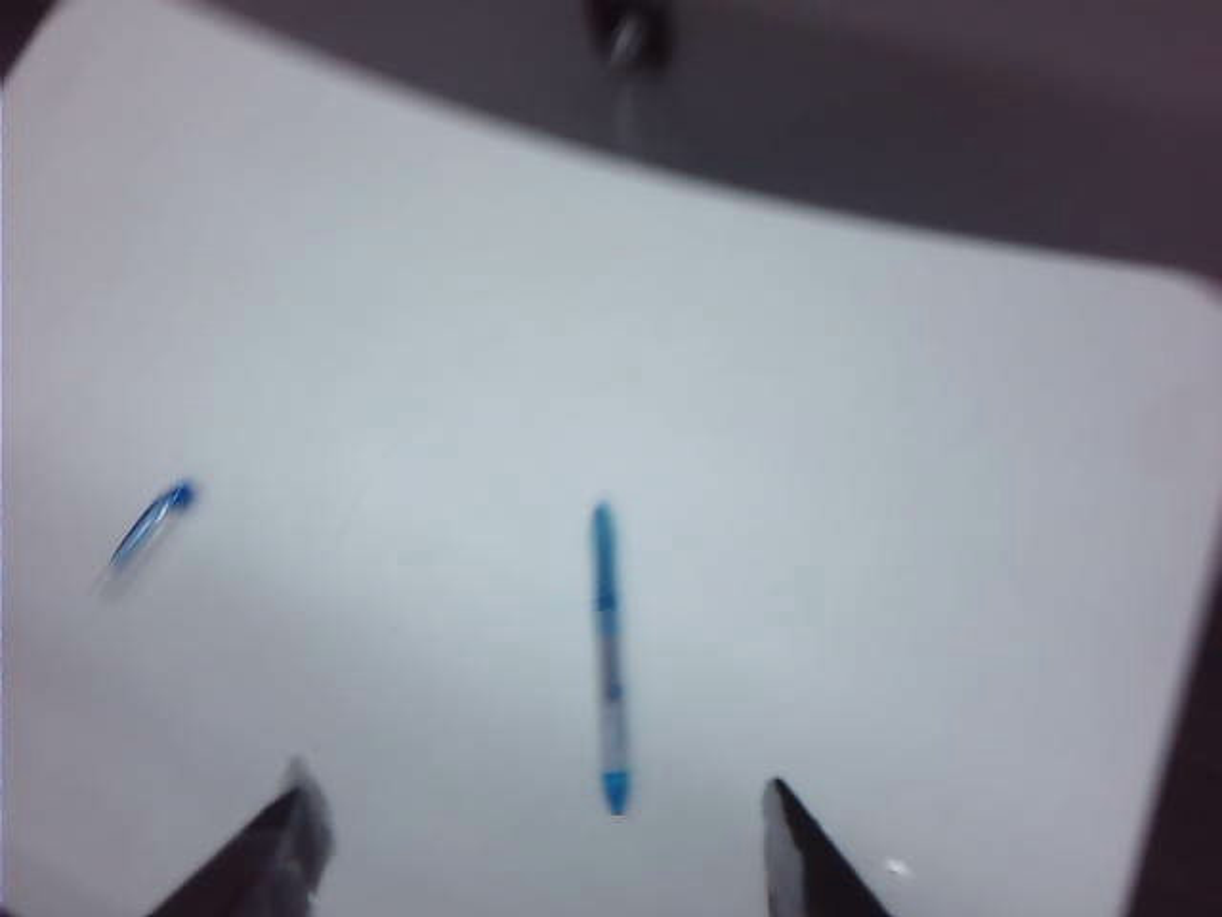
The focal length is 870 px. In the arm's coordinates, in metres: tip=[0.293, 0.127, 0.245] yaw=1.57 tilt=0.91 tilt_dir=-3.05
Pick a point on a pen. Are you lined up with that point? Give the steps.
Pen: pixel (606, 661)
Spot straight below the gripper: (686, 784)
Gap right in the image: about -0.035 m
Gap up in the image: about 0.050 m
Image right, in the arm's axes = (cos(yaw), sin(yaw)) = (cos(1.57), sin(1.57)) = (0.001, 1.000)
Image up, in the arm's axes = (-sin(yaw), cos(yaw)) = (-1.000, 0.001)
Move = gap right * image right + gap up * image up = -0.035 * (0.001, 1.000) + 0.050 * (-1.000, 0.001) = (-0.050, -0.035) m
Target = tip + move = (0.293, 0.127) + (-0.050, -0.035) = (0.243, 0.092) m
Distance to move = sqrt((-0.050)^2 + (-0.035)^2) = 0.061 m
Lined up (within 0.02 m)? 0.061 >= 0.02, so no
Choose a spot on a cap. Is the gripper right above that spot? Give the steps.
Cap: pixel (151, 528)
Spot straight below the gripper: (686, 784)
Gap right in the image: about -0.266 m
Gap up in the image: about 0.114 m
Image right, in the arm's axes = (cos(yaw), sin(yaw)) = (cos(1.57), sin(1.57)) = (0.001, 1.000)
Image up, in the arm's axes = (-sin(yaw), cos(yaw)) = (-1.000, 0.001)
Move = gap right * image right + gap up * image up = -0.266 * (0.001, 1.000) + 0.114 * (-1.000, 0.001) = (-0.114, -0.266) m
Target = tip + move = (0.293, 0.127) + (-0.114, -0.266) = (0.179, -0.139) m
Distance to move = sqrt((-0.114)^2 + (-0.266)^2) = 0.289 m
Lined up (within 0.02 m)? 0.289 >= 0.02, so no
